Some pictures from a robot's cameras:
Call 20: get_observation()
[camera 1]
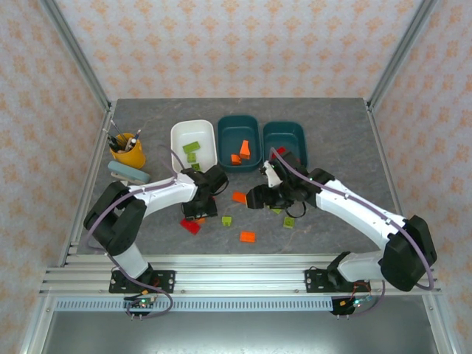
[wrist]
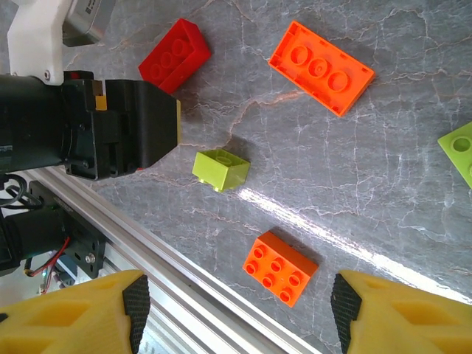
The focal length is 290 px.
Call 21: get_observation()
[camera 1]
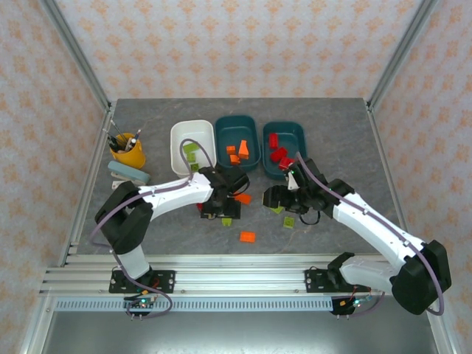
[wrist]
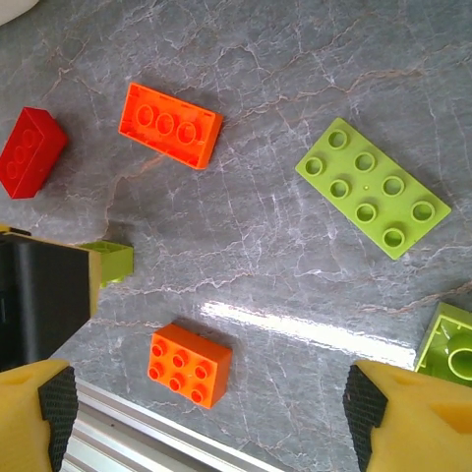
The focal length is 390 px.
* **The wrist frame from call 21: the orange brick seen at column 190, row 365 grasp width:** 3.7 centimeters
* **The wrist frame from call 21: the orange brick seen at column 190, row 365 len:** 5.2 centimeters
